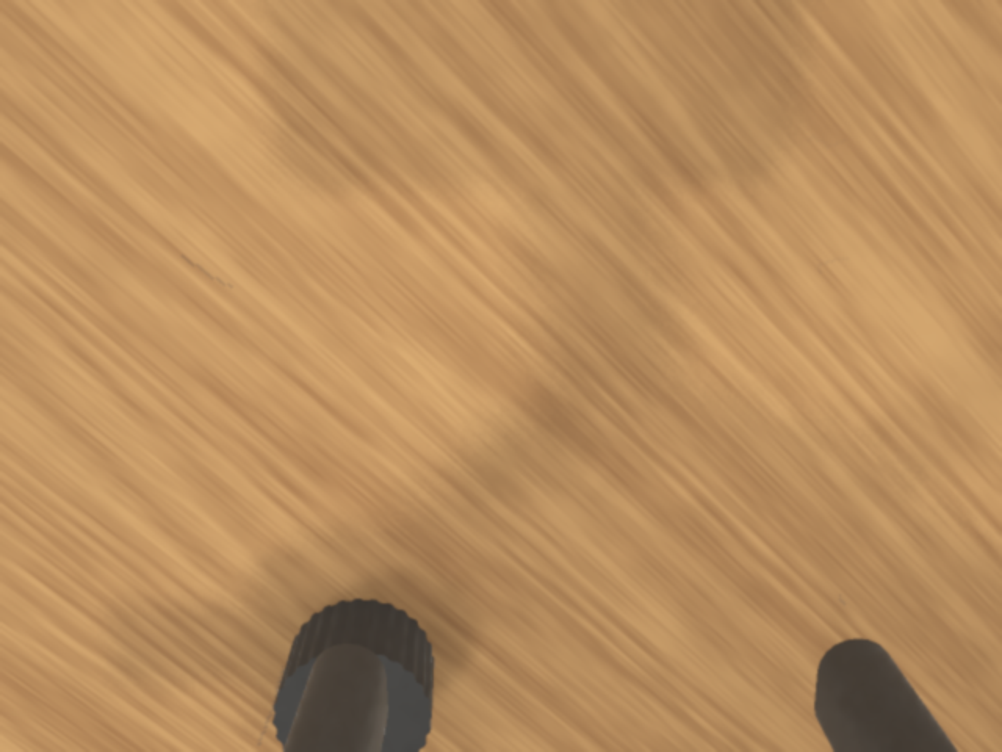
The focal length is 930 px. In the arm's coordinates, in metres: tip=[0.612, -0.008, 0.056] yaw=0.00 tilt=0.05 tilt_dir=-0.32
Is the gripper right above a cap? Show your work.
Cap: pixel (396, 654)
Spot straight below the gripper: (565, 544)
Offset right in the picture ≈ -0.026 m
Offset up in the picture ≈ -0.010 m
Picture right, in the arm's axes = (cos(yaw), sin(yaw)) = (cos(0.00), sin(0.00)) = (1.000, 0.000)
Picture up, in the arm's axes = (-sin(yaw), cos(yaw)) = (0.000, 1.000)
Move = offset right * picture right + offset up * picture up = -0.026 * (1.000, 0.000) + (-0.010) * (0.000, 1.000) = (-0.026, -0.010) m
New position = tip + move = (0.612, -0.008) + (-0.026, -0.010) = (0.586, -0.018) m
Distance to move = sqrt((-0.026)^2 + (-0.010)^2) = 0.028 m
Lined up (within 0.02 m)? 0.028 >= 0.02, so no
